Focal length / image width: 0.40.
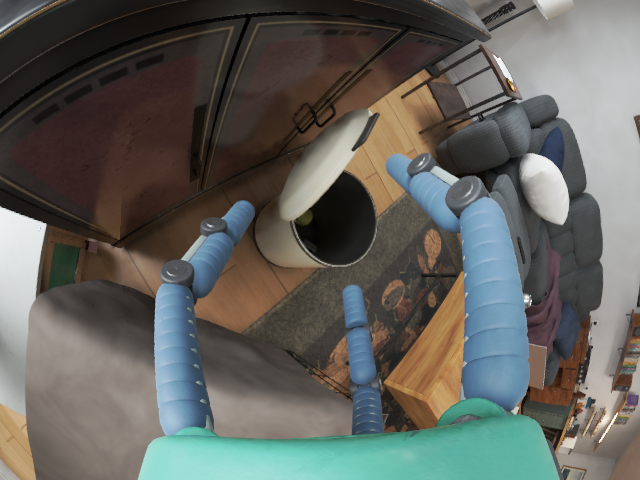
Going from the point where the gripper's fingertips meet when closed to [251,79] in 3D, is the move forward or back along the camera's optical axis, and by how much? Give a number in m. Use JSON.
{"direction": "forward", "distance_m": 0.104}

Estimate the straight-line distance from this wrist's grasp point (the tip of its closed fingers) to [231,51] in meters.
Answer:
0.209

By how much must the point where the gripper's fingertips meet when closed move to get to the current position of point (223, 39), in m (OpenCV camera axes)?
(-0.096, -0.179, 0.003)

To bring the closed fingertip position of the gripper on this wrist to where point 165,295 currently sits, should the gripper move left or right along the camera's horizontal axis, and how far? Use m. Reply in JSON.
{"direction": "left", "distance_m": 0.064}

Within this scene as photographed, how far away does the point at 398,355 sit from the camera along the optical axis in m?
1.110

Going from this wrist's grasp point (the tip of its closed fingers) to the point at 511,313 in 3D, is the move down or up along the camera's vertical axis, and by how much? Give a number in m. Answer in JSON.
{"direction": "down", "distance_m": 0.021}

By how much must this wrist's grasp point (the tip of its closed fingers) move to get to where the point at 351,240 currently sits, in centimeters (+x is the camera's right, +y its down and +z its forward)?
(8.4, 0.7, 56.9)

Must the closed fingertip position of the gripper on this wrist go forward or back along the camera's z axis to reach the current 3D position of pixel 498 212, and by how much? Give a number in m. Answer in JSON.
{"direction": "back", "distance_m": 0.105}

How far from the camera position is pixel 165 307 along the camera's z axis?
0.075 meters

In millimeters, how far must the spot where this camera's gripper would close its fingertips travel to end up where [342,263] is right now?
475

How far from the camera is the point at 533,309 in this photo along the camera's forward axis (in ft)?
3.964

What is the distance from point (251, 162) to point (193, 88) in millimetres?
486

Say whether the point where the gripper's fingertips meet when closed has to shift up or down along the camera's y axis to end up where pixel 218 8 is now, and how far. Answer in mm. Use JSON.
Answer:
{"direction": "up", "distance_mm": 176}

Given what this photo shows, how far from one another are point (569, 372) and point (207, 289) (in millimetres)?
3454

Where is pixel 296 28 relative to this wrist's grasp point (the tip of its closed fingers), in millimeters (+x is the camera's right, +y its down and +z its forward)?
(-33, -221, 38)

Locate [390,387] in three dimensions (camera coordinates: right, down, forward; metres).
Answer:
(0.234, 0.490, 0.724)

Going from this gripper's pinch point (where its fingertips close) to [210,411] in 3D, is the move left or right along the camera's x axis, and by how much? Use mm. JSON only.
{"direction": "left", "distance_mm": 38}

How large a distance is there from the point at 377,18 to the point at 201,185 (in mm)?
578

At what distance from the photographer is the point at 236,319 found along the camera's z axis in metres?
0.786

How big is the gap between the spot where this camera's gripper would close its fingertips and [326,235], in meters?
0.716
